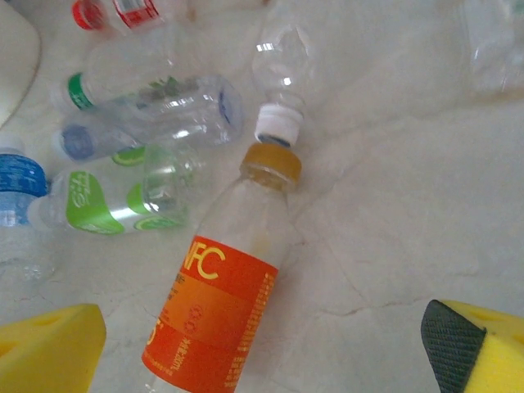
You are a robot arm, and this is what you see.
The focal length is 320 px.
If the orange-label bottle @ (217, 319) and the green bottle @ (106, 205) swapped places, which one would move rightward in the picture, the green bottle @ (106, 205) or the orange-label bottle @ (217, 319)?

the green bottle

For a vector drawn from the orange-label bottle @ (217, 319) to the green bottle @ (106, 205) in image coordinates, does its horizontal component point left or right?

left

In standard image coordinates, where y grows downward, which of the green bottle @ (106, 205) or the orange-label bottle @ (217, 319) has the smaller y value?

the green bottle

